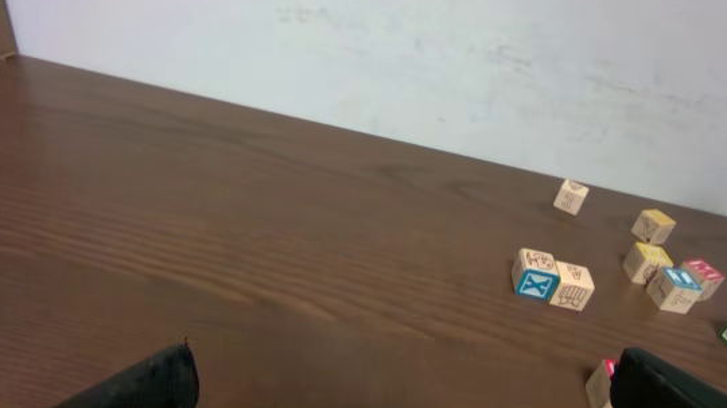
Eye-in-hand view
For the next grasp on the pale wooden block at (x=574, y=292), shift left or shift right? right
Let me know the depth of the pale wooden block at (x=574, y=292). 37.3 centimetres
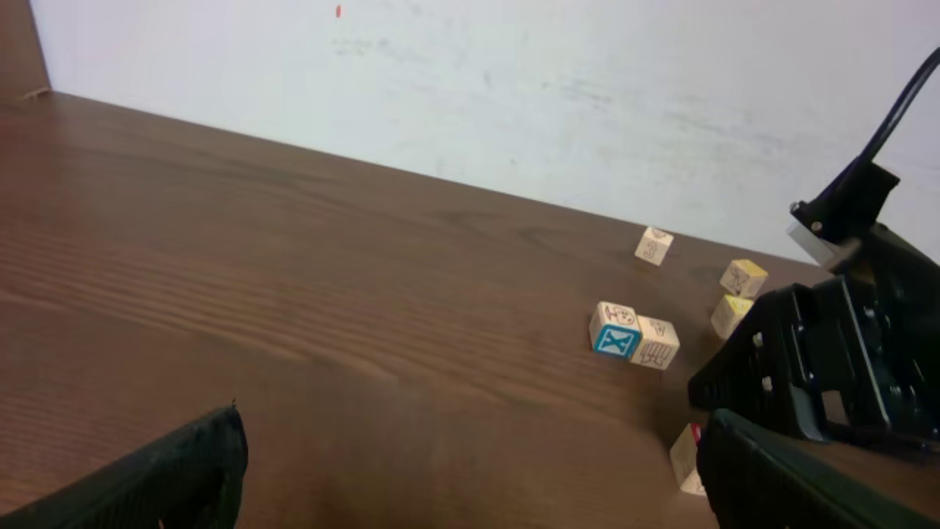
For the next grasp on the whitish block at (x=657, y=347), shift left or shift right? right
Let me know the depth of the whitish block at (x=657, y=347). 37.2 centimetres
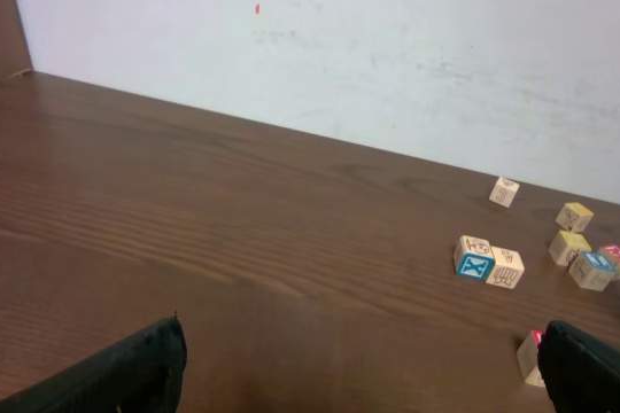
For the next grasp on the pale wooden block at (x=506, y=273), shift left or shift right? right
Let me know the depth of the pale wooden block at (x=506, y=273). 37.3 centimetres
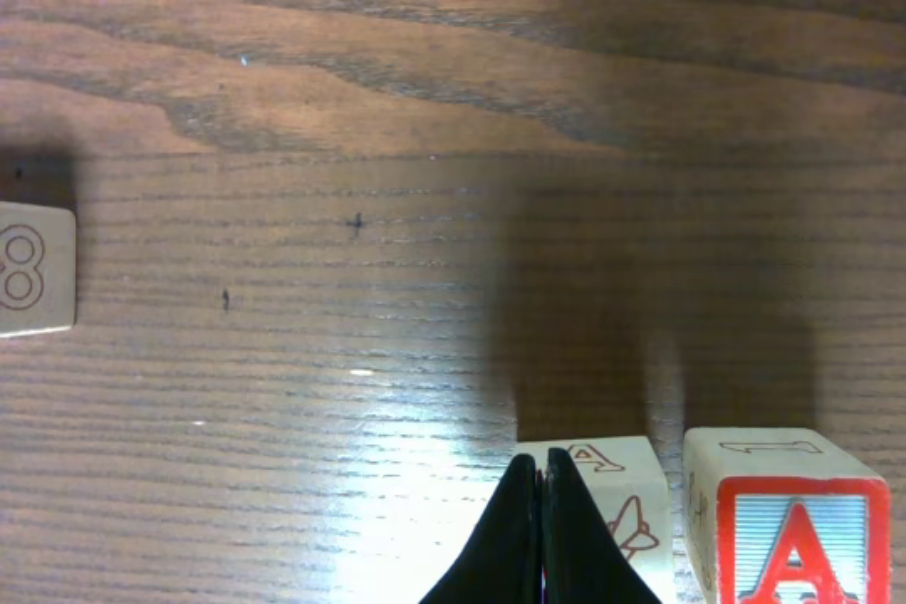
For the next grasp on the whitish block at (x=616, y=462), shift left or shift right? right
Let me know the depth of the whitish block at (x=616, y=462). 11.2 centimetres
